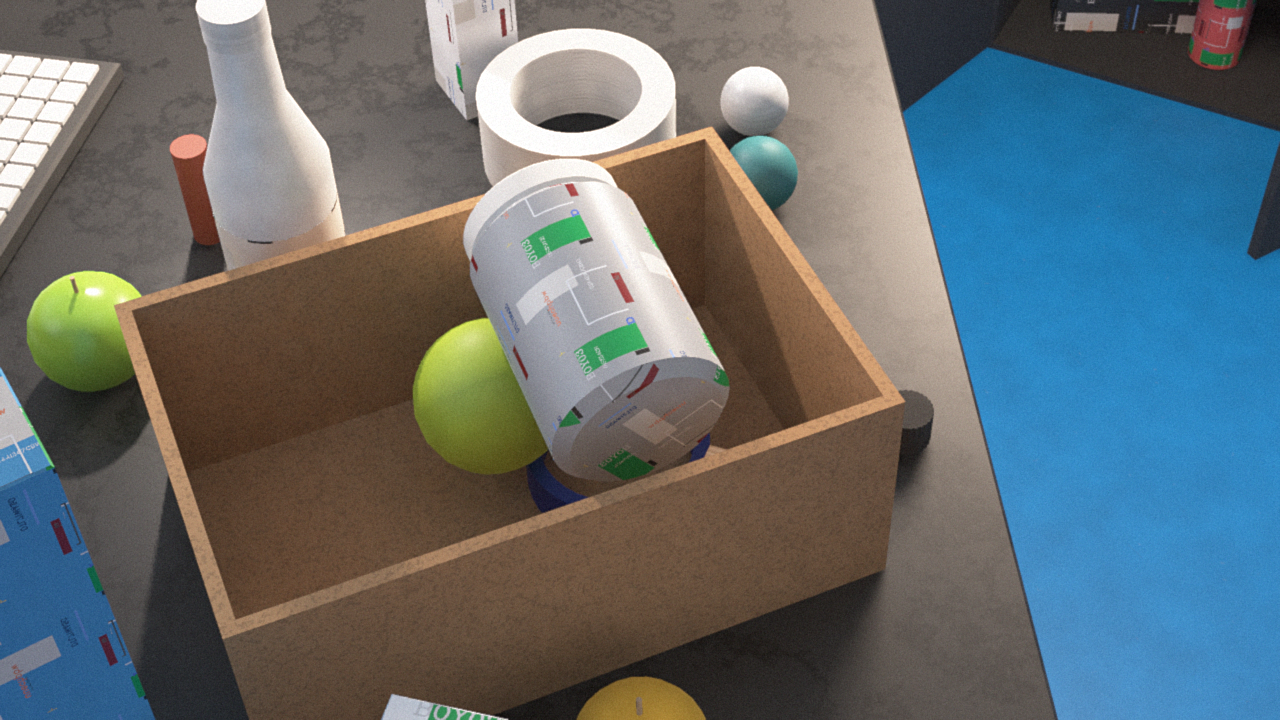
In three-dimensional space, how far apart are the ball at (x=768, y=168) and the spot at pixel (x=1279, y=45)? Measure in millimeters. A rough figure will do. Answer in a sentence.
Taking depth into account, the ball at (x=768, y=168) and the spot at pixel (x=1279, y=45) are 1583 mm apart.

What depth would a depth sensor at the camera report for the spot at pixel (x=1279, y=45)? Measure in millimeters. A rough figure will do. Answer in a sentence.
The spot at pixel (x=1279, y=45) is at a depth of 2396 mm.

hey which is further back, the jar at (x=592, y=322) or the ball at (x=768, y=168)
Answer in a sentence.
In this photo, of the jar at (x=592, y=322) and the ball at (x=768, y=168), the more distant one is the ball.

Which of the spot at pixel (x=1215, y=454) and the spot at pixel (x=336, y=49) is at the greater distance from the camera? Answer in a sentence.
From the camera's viewpoint, the farther of the spot at pixel (x=1215, y=454) and the spot at pixel (x=336, y=49) is the spot at pixel (x=1215, y=454).

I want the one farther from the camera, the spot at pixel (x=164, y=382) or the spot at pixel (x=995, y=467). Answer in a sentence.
Given the spot at pixel (x=164, y=382) and the spot at pixel (x=995, y=467), the farther one from the lens is the spot at pixel (x=995, y=467).

